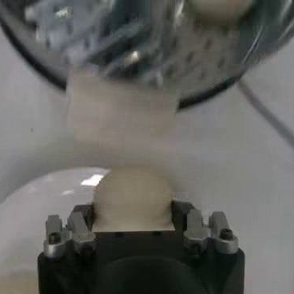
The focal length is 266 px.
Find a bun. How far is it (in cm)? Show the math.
Location: (132, 196)
Opposite edges: (93, 199), (172, 199)
Apparent span = 172 - 93 = 79 px
Physical span ~ 6.8 cm
Depth = focal length * physical span / apparent span = 266 * 6.8 / 79 = 22.9 cm
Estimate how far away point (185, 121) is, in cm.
42.4
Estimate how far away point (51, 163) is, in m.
0.395
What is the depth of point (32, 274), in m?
0.366
